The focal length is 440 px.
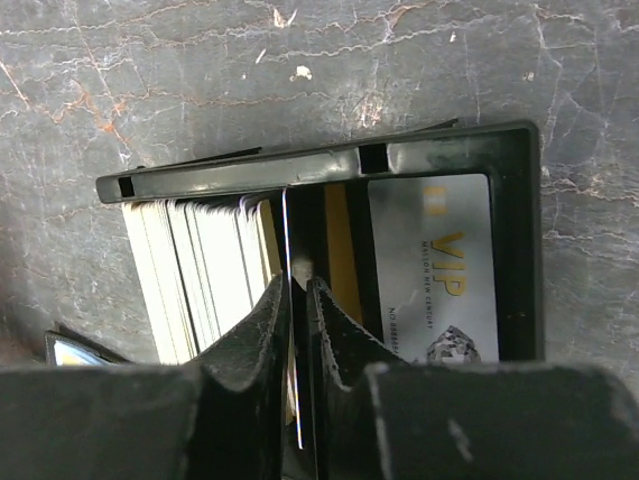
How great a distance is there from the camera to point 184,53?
216mm

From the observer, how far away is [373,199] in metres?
0.179

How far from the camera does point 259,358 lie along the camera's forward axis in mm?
81

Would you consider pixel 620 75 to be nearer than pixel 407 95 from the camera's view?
Yes

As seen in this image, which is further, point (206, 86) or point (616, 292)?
point (206, 86)

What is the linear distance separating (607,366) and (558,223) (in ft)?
0.192

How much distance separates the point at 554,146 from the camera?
0.157 metres

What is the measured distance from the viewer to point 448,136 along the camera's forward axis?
0.099 metres

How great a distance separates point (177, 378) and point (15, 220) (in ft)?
1.231

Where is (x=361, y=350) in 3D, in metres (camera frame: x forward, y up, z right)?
(0.085, -0.021, 0.008)

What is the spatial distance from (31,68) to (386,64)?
0.777 feet

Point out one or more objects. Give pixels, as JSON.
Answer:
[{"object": "thin card", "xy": [286, 225]}]

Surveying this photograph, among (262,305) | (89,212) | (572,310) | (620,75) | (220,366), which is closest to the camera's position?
(220,366)

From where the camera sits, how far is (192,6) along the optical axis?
0.676 feet

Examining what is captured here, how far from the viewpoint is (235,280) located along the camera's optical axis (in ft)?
0.546

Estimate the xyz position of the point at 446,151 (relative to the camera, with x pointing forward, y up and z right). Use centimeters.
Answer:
(10.0, 2.0, 2.9)

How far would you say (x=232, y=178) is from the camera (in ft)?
0.425

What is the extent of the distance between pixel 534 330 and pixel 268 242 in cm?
8.8
